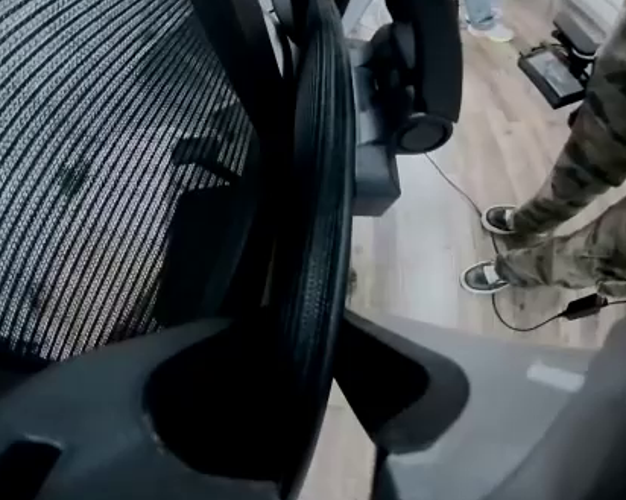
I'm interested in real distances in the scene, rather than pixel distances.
**I'm wondering how far point (448, 254) is from point (496, 212). Reply in plain English.**
They're about 24.3 centimetres apart.

**Let me know the depth of point (488, 237). Reply in plain English.**
Its depth is about 76.9 centimetres.

**Need depth of point (497, 79) from the camera. Reply in plain English.**
Approximately 79.9 centimetres.

**How far is point (411, 233) from where the picture was taken? Reply in plain English.**
Looks like 88.6 centimetres.

**Distance of point (496, 212) from the lens? Reply in plain English.**
Looks like 73.5 centimetres.

**I need to know: is point (382, 283) over 70 centimetres from the camera?**
Yes.

**I'm checking: point (357, 272) further than 60 centimetres from the camera?**
Yes.

**what depth is point (448, 254) at
Reply in plain English.**
About 81.8 centimetres from the camera.

